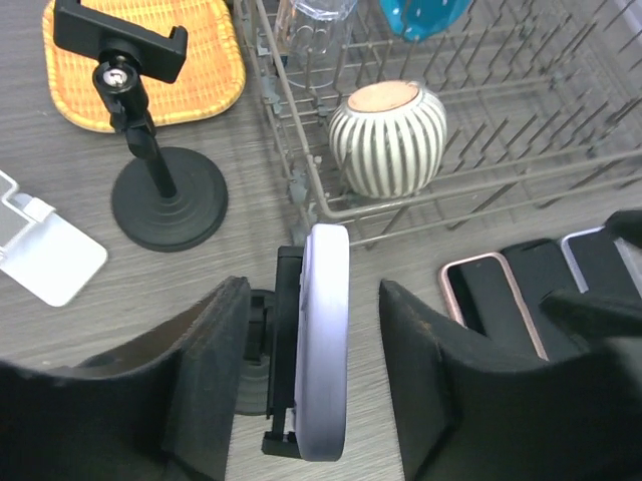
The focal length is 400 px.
Estimate, in the real 3D scene, the distance from the spot at [450, 387] to the spot at [365, 285].
My estimate is 327mm.
Say the depth of the spot at [113, 209].
The depth is 374mm.
What's the distance from my viewpoint to the spot at [236, 293]?
Its depth is about 128mm.
From this vantage point, how far off is the spot at [555, 53]?
The depth is 541mm.
Let me know the depth of the spot at [255, 162].
426mm.
Farther one, the spot at [450, 387] or the spot at [365, 285]?
I think the spot at [365, 285].
